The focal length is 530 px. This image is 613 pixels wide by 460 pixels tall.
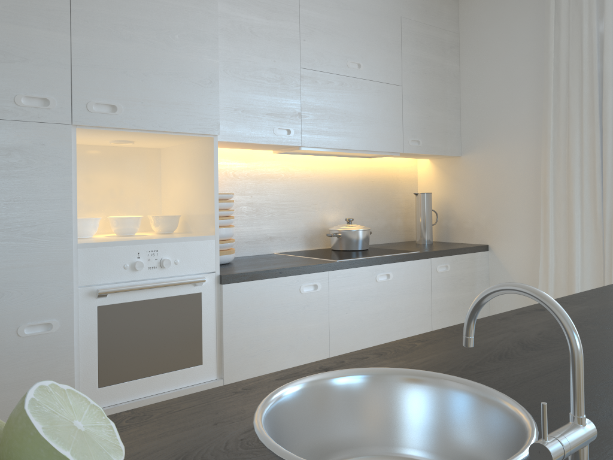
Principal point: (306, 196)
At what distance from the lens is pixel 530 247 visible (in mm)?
3282

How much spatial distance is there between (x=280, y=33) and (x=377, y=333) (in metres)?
1.66

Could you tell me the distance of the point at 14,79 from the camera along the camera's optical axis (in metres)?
1.79

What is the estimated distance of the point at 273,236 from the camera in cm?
316

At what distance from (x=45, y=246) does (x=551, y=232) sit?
8.71 ft

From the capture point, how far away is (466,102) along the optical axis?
364 centimetres

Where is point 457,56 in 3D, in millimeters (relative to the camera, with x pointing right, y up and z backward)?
(1045, 967, -3663)

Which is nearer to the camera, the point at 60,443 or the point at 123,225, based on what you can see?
the point at 60,443

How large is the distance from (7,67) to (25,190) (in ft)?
1.35

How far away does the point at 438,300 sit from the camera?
10.4ft

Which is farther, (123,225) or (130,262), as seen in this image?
(123,225)

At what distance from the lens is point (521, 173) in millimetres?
3327

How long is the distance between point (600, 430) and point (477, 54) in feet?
10.5

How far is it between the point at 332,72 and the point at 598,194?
1595 millimetres

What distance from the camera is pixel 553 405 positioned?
0.80m

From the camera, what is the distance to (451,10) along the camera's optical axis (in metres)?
3.62

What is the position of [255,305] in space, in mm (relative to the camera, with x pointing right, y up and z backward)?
(-227, -489, -2374)

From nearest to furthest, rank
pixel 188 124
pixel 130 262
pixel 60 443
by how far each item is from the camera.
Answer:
pixel 60 443 < pixel 130 262 < pixel 188 124

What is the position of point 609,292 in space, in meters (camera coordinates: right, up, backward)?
(0.99, -0.31, -1.72)

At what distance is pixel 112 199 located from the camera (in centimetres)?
256

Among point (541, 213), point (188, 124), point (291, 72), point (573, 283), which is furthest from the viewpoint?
point (541, 213)

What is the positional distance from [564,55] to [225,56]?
6.39ft

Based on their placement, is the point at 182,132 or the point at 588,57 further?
the point at 588,57
